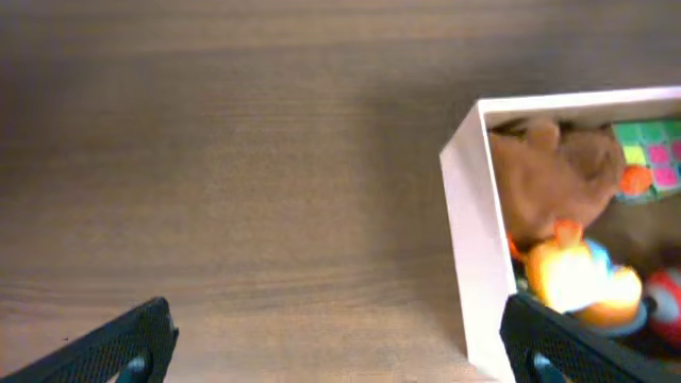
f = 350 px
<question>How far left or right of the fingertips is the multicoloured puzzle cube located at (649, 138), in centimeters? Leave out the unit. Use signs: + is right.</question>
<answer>24.6</answer>
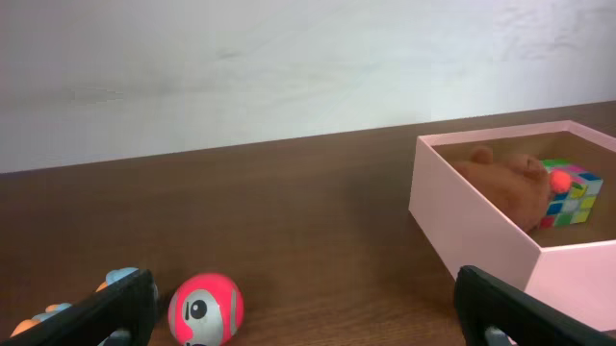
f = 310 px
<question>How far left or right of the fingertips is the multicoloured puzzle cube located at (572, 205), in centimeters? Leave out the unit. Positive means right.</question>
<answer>28.0</answer>
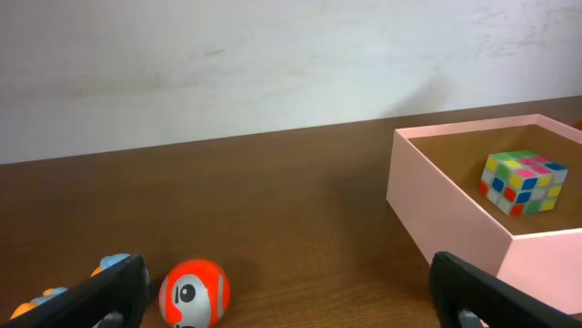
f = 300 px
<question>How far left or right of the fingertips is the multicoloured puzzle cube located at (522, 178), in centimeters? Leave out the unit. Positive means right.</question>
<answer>25.0</answer>
